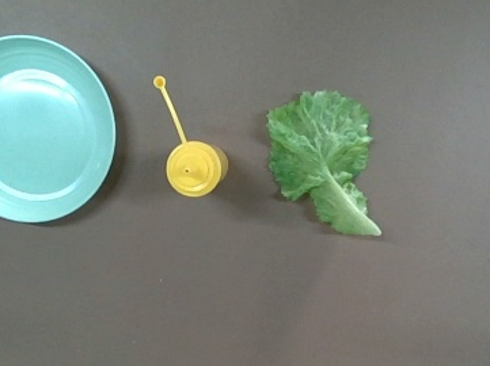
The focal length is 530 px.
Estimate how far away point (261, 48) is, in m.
0.567
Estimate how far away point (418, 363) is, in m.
0.622
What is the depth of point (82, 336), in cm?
63.2
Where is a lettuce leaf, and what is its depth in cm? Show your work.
Location: (322, 156)
Endpoints: (315, 92), (327, 223)
Apparent size = √((327 − 315)² + (223 − 92)²) = 132 px
Real size ≈ 14.2 cm
Depth = focal length × real size ÷ apparent size = 530 × 14.2 ÷ 132 = 57.0 cm
